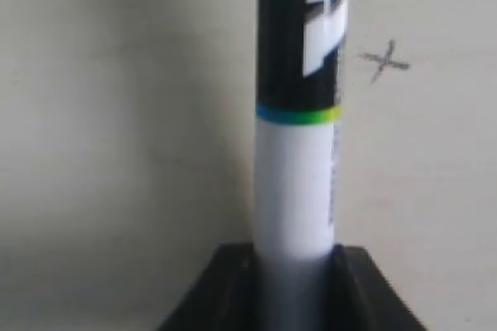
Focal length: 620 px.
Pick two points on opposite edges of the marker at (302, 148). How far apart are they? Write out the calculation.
Actual span ≈ 1.3 cm
Edges: (256, 147), (336, 149)
Span in pixels = √((336 − 256)² + (149 − 147)²) = 80 px
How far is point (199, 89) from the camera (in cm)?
12.0
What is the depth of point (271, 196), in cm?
10.0
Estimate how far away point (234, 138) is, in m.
0.122
